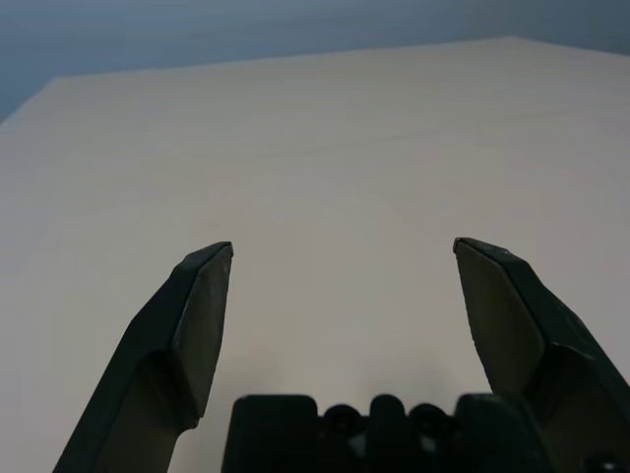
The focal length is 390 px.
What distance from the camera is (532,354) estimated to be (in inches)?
3.36

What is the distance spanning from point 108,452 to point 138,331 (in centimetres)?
2.4

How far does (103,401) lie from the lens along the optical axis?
0.067 meters

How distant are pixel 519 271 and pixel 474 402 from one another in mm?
48

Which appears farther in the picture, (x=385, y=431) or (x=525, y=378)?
(x=525, y=378)

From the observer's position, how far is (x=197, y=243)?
0.285 meters

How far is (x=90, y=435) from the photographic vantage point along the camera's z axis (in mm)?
62

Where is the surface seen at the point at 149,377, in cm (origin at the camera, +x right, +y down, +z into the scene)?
(-3.3, 2.7, 7.6)

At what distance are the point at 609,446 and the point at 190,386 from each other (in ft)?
0.267

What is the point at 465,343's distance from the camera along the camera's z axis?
206 mm

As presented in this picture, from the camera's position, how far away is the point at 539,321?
0.085m

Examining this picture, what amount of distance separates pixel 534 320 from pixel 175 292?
81 mm

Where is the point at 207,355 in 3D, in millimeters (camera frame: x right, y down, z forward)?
(-27, 29, 97)

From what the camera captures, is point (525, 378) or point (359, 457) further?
point (525, 378)

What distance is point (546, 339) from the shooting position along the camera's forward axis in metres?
0.081

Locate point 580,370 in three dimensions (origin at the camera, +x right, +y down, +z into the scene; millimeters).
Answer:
(53, 26, 77)

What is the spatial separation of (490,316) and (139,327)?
0.291 feet

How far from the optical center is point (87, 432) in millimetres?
62

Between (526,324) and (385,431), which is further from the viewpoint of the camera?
(526,324)

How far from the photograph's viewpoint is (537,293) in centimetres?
9.2
